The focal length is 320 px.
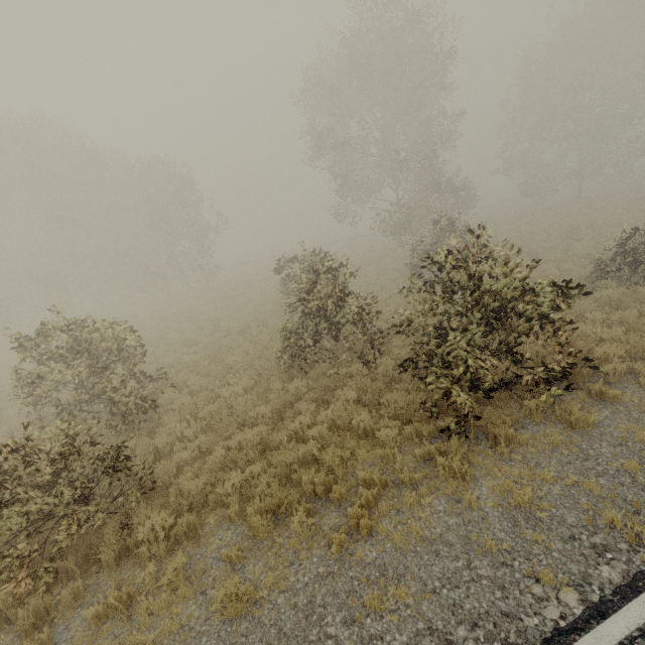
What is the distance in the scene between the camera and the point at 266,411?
326 inches

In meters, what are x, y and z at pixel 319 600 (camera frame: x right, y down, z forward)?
(-0.03, 3.60, 4.18)

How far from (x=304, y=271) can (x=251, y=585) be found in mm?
11401

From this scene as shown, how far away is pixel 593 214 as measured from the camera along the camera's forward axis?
25.2m

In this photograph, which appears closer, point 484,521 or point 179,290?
point 484,521

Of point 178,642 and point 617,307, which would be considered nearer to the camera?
point 178,642

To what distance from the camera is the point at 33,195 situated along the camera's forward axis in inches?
923

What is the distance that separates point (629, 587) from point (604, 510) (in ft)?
3.16

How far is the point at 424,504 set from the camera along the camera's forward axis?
16.9 ft

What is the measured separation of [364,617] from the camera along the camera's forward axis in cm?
391

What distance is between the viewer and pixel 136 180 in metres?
27.2

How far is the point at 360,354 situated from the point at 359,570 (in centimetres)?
595

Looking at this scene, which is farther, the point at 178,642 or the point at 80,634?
the point at 80,634

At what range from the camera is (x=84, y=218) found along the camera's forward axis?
1072 inches

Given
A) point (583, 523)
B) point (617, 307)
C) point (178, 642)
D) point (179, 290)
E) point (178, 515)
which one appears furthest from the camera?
point (179, 290)

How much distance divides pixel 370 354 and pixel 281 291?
20.1 feet

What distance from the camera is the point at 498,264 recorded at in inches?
227

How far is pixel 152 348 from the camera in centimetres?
1612

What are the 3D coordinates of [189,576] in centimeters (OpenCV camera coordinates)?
(-199, 382, 484)

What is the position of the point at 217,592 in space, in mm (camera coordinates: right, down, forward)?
(-1346, 3445, 4121)

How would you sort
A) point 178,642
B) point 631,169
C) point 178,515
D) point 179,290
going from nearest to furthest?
point 178,642 < point 178,515 < point 179,290 < point 631,169
